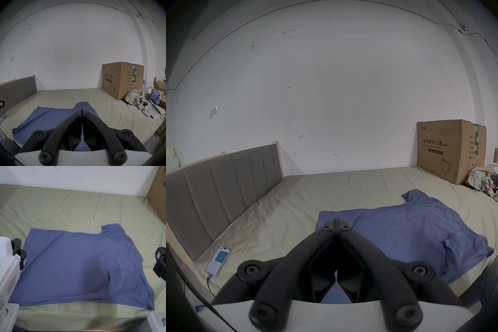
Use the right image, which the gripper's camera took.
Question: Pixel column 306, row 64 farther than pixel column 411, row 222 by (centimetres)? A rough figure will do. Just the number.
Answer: 58

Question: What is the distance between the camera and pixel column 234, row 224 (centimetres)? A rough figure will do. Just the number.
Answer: 46

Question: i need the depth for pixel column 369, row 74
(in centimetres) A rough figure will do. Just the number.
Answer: 99

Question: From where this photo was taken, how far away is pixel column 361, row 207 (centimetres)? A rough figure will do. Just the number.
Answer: 59

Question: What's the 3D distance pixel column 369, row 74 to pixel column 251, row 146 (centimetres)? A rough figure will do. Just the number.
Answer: 153

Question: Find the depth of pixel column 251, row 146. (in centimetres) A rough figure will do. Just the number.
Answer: 124

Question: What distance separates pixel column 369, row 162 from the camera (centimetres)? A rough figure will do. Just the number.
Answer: 123

